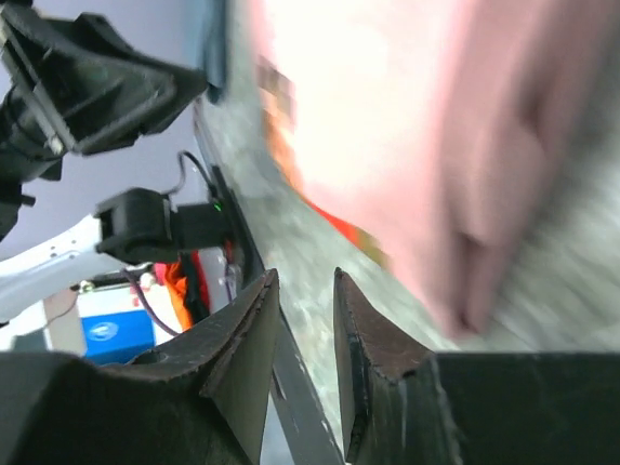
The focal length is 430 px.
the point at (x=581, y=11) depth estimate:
9.6 centimeters
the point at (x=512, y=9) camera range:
10.3 centimeters
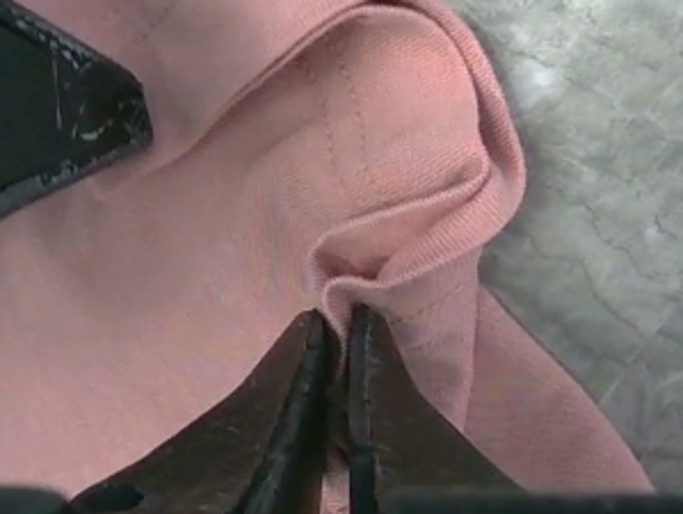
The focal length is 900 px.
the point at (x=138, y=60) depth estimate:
14.8 centimeters
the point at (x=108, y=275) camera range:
16.4 centimeters
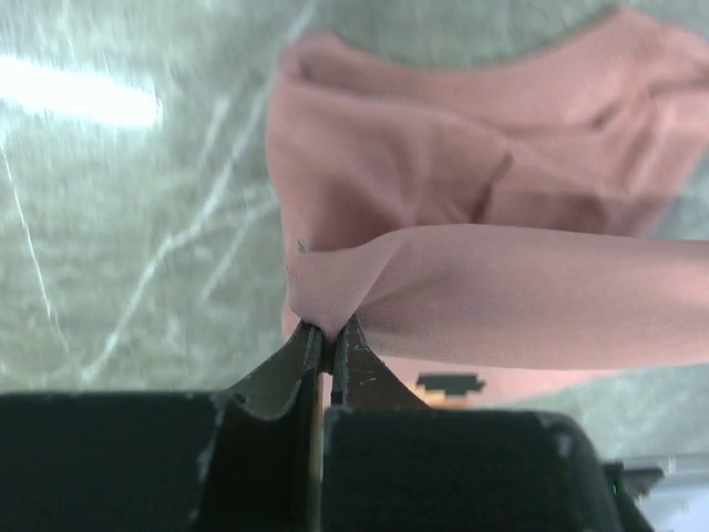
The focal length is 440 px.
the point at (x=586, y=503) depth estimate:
2.9 centimeters
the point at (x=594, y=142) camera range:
22.4 centimeters
